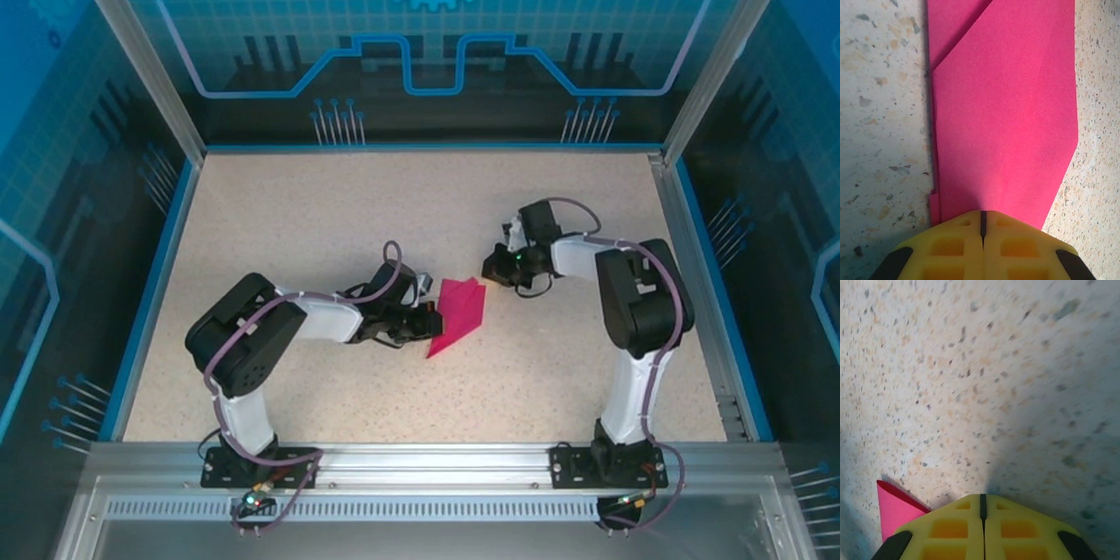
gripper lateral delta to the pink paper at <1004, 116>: 8 millimeters to the right.
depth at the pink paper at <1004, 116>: 95 millimeters.
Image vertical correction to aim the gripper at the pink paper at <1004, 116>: Up.
